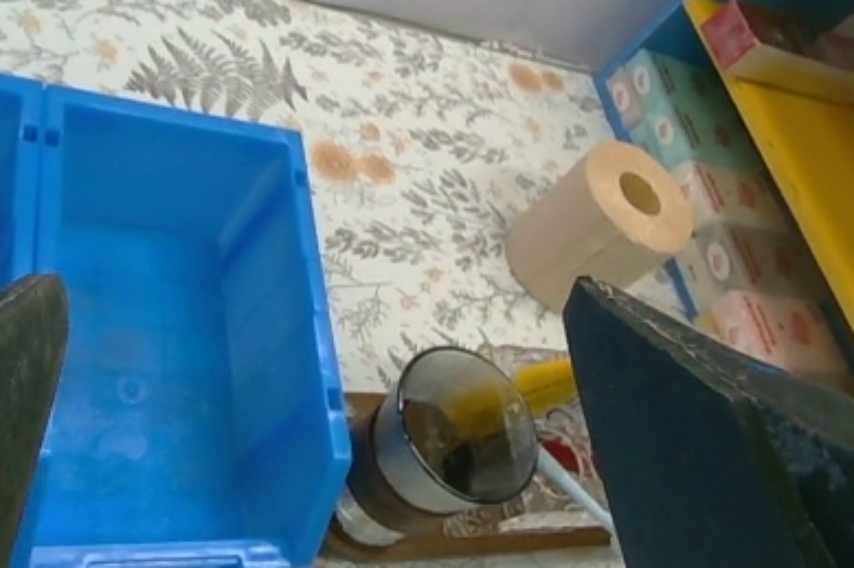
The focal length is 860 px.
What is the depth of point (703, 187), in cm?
78.3
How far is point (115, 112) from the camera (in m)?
0.468
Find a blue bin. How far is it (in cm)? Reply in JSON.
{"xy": [194, 470], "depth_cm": 48.9}
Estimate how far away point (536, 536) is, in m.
0.541
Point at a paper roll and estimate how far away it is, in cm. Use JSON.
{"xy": [613, 218], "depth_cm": 62.8}
